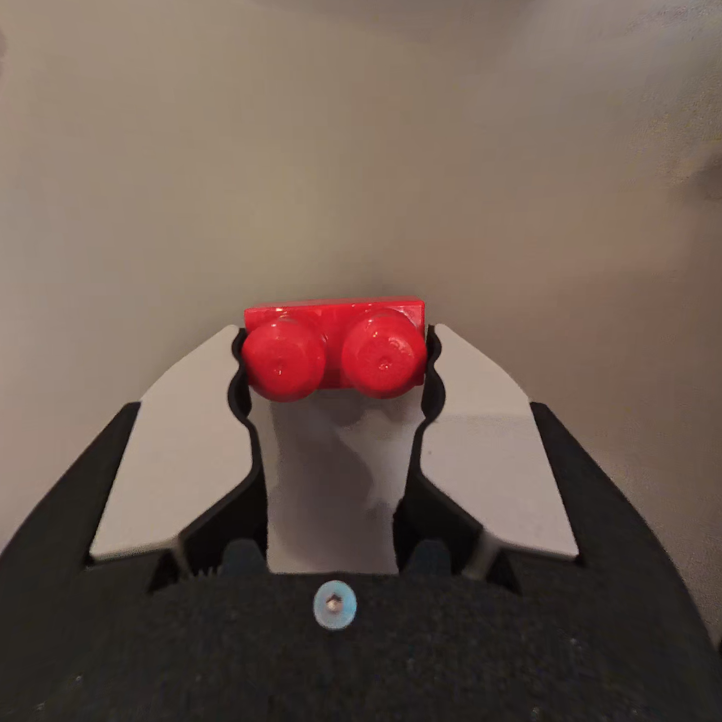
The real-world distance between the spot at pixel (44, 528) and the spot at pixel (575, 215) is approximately 21.4 cm.
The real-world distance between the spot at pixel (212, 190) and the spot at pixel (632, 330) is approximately 21.0 cm.
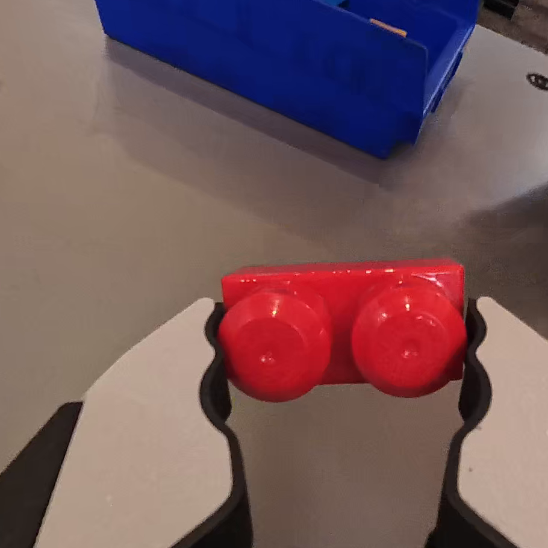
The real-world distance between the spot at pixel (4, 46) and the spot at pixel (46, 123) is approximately 9.7 cm.
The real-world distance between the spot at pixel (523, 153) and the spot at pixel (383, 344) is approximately 43.4 cm.
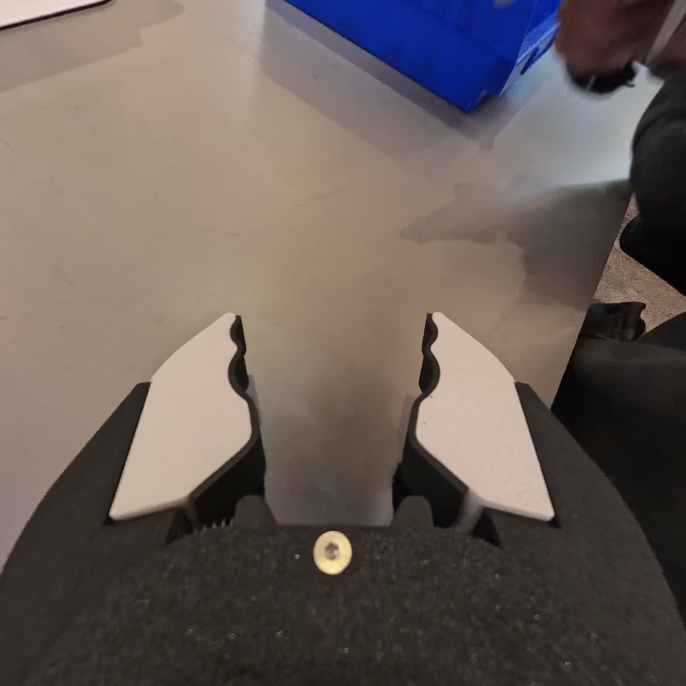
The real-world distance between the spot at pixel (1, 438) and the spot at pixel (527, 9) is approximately 41.6 cm.
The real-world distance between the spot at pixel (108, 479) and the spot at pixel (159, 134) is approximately 25.5 cm.
